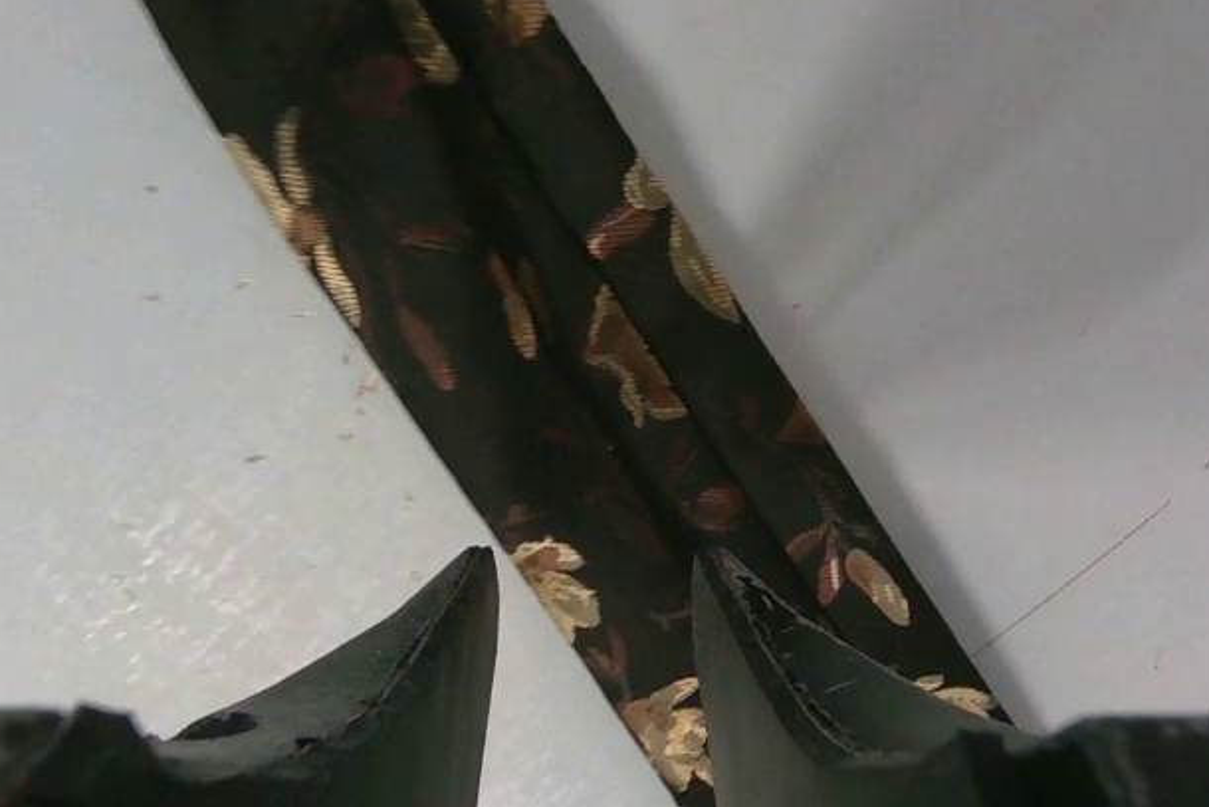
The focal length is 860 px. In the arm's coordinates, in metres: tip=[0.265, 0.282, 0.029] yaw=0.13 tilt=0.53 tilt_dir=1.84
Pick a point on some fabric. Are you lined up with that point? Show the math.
Fabric: pixel (460, 193)
Going straight down, the gripper lands at: (595, 534)
Gap right in the picture ≈ -0.020 m
Gap up in the picture ≈ 0.061 m
Picture right, in the arm's axes = (cos(yaw), sin(yaw)) = (cos(0.13), sin(0.13)) = (0.992, 0.130)
Picture up, in the arm's axes = (-sin(yaw), cos(yaw)) = (-0.130, 0.992)
Move = gap right · picture right + gap up · picture up = -0.020 · (0.992, 0.130) + 0.061 · (-0.130, 0.992) = (-0.028, 0.058) m
Target = tip + move = (0.265, 0.282) + (-0.028, 0.058) = (0.237, 0.340) m
Length of the move = √((-0.028)² + 0.058²) = 0.064 m
Lined up (within 0.02 m)? 0.064 ≥ 0.02, so no
